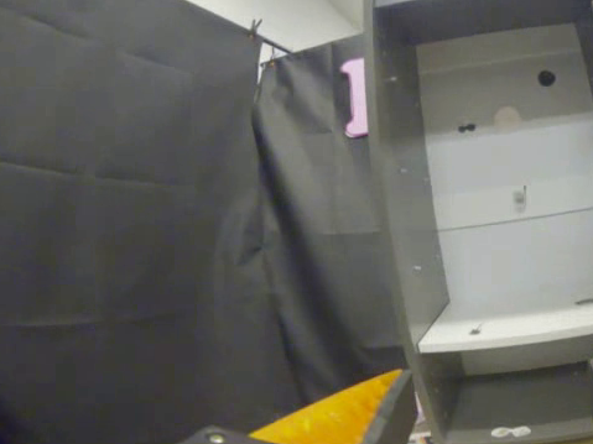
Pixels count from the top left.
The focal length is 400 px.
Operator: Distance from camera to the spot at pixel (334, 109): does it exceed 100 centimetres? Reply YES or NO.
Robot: YES.
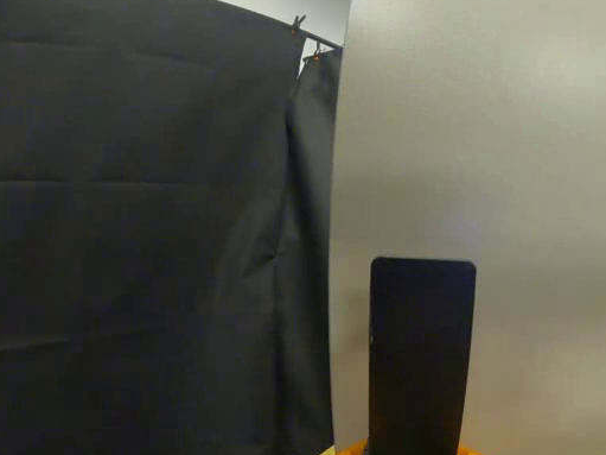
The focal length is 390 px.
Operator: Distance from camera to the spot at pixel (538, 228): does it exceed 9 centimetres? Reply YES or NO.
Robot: YES.
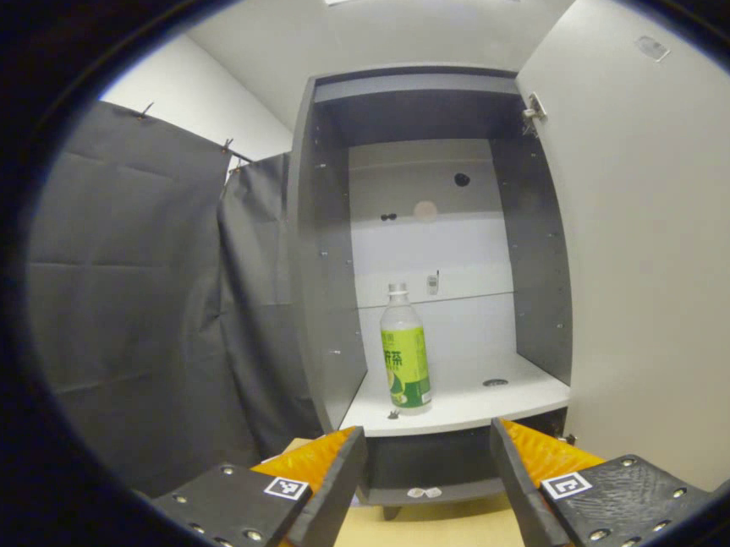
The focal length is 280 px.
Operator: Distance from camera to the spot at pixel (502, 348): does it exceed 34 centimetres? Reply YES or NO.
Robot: YES.
